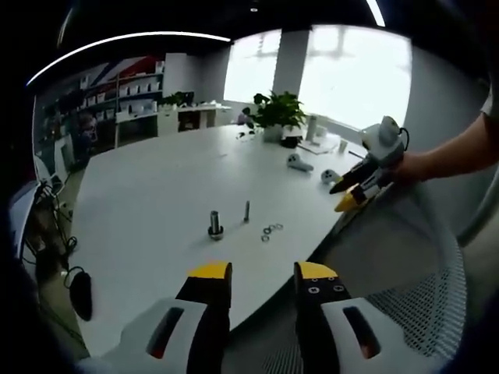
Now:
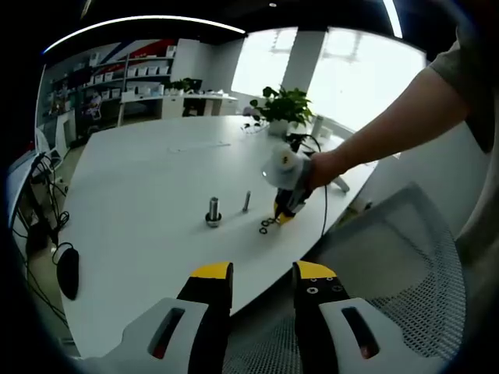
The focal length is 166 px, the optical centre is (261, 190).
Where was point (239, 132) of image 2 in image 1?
[235, 141]
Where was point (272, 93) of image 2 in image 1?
[263, 100]
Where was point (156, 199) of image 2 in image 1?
[159, 217]
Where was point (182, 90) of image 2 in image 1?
[175, 105]
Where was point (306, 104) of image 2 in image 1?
[298, 105]
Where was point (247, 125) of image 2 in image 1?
[242, 134]
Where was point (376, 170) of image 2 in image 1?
hidden
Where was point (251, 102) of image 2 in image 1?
[243, 110]
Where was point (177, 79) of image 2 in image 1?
[169, 93]
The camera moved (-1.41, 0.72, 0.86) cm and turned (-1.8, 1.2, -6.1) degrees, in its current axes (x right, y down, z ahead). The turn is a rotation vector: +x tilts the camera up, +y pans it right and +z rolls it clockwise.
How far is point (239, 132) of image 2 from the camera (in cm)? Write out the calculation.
In image 1: (235, 141)
Lens distortion: small
Corrected for the turn = (235, 141) rotated by (1.8, -1.2, 6.1) degrees = (237, 132)
Parallax in x = 237 - 239 = -2 px, too small to triangulate
Estimated depth ~ 97.8 cm
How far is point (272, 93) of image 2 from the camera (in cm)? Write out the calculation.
In image 1: (263, 100)
Lens distortion: too large to triangulate
Estimated depth ~ 94.8 cm
